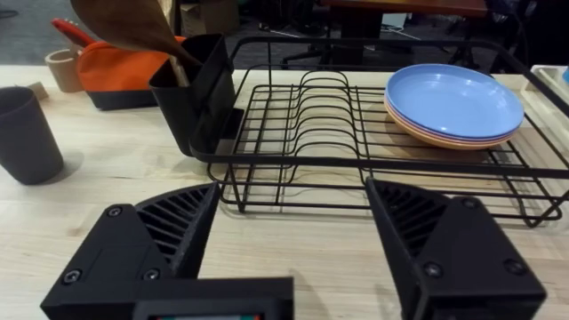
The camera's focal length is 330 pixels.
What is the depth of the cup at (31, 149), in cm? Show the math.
Physical span ≈ 11.5 cm
Opposite edges: (31, 90), (31, 184)
Span in pixels = 184 - 90 = 94 px
Depth = focal length × physical span / span in pixels = 330 × 11.5 / 94 = 40.4 cm
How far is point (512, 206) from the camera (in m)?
0.366
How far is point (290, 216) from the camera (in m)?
0.364
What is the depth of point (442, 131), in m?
0.386
